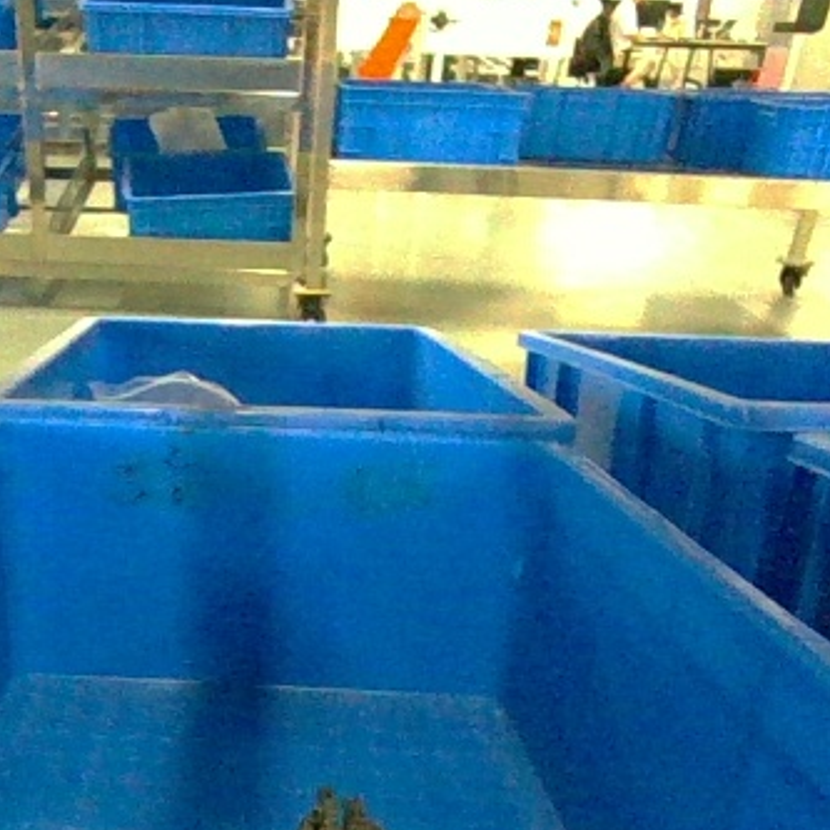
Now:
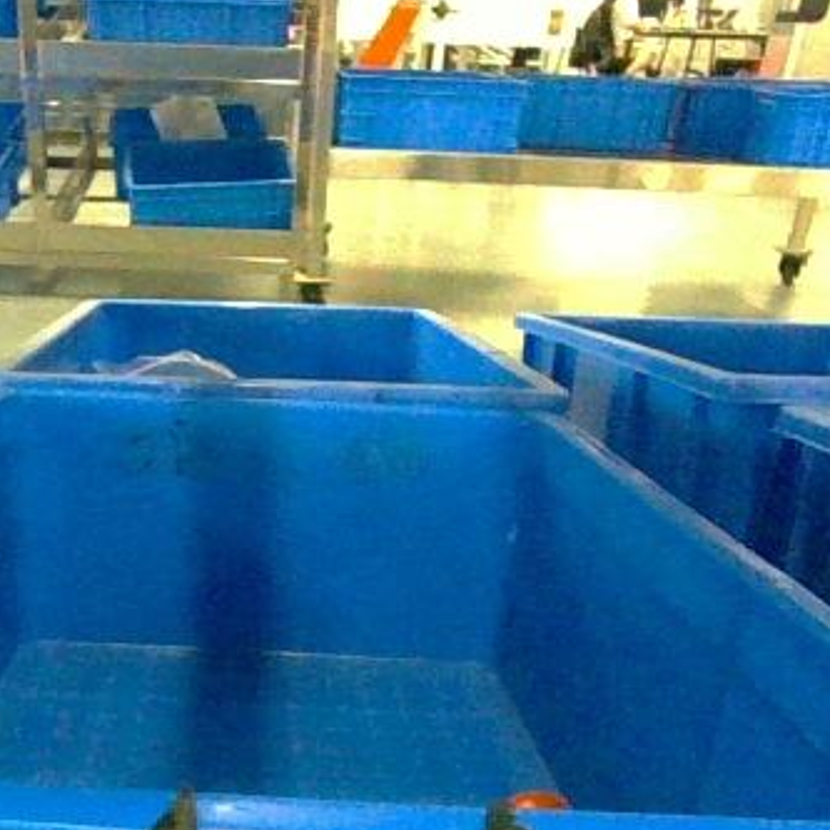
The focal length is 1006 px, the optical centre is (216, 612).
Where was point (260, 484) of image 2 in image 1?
[259, 515]
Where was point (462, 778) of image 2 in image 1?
[468, 823]
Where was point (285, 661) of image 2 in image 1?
[286, 697]
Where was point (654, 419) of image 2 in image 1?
[662, 445]
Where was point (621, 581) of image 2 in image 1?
[635, 626]
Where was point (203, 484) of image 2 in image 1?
[200, 515]
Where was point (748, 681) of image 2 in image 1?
[775, 745]
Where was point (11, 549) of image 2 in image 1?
[2, 581]
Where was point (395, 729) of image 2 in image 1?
[398, 768]
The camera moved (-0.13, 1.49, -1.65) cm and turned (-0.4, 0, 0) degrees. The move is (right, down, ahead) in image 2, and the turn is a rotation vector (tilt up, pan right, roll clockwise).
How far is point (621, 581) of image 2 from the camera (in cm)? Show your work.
Same point in image 1: (635, 626)
Lens distortion: small
Without the rotation = (635, 626) rotated by (0.4, 0, 0) degrees = (635, 619)
Disparity in y = 619 - 581 = 38 px
Pixels from centre = 619 - 612 = 7 px
Depth = (focal length * move down - pixels from centre * move ahead) / disparity = (1006 * 1.49 - 7 * (-1.65)) / 38 = (1498.94 - (-11.55)) / 38 = 1510.49 / 38 = 39.7 cm
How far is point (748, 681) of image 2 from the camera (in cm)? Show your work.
Same point in image 1: (775, 745)
Lens distortion: small
Without the rotation = (775, 745) rotated by (0.4, 0, 0) degrees = (774, 738)
Disparity in y = 738 - 681 = 57 px
Pixels from centre = 738 - 612 = 126 px
Depth = (focal length * move down - pixels from centre * move ahead) / disparity = (1006 * 1.49 - 126 * (-1.65)) / 57 = (1498.94 - (-207.9)) / 57 = 1706.84 / 57 = 29.9 cm
